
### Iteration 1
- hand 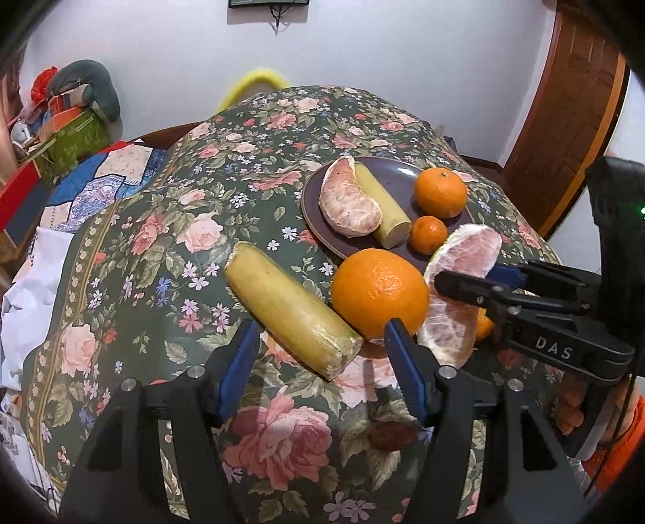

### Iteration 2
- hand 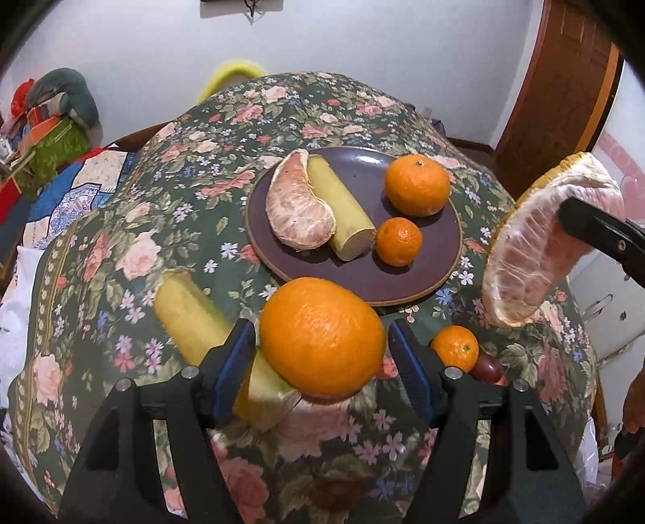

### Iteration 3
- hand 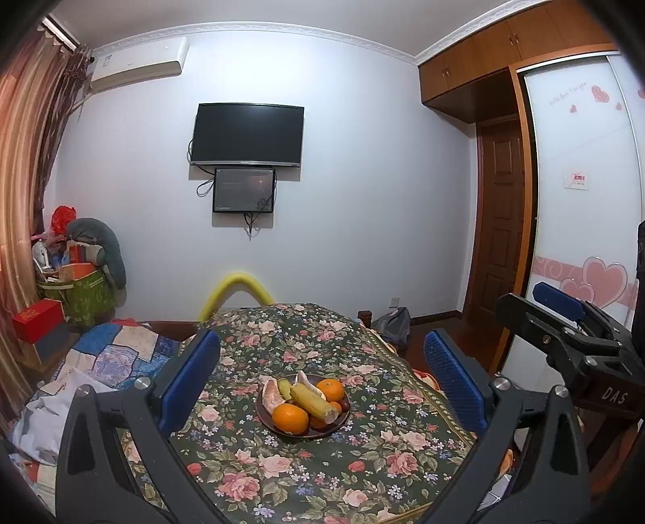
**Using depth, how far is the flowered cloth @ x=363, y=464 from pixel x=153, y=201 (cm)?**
about 177.3 centimetres

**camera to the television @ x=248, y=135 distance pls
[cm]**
about 140.5 centimetres

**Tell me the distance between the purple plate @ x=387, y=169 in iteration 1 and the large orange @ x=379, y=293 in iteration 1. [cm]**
about 22.7 centimetres

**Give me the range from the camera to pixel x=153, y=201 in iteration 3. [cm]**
about 136.0 centimetres

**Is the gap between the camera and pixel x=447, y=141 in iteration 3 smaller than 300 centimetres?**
yes

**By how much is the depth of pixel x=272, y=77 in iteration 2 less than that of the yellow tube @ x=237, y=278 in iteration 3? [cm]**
114.0 centimetres

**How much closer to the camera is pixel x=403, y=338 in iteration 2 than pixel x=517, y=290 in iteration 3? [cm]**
98.3 centimetres

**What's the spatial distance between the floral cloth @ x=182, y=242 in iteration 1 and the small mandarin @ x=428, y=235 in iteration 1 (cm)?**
about 22.0 centimetres

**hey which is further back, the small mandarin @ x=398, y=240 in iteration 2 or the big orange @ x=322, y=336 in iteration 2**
the small mandarin

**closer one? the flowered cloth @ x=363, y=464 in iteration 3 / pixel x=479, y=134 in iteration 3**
the flowered cloth @ x=363, y=464 in iteration 3

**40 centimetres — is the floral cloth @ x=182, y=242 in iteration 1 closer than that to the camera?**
yes

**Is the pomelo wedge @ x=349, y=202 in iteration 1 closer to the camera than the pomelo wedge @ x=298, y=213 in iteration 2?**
no

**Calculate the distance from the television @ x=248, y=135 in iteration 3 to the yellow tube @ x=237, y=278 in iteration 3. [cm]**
about 94.8 centimetres

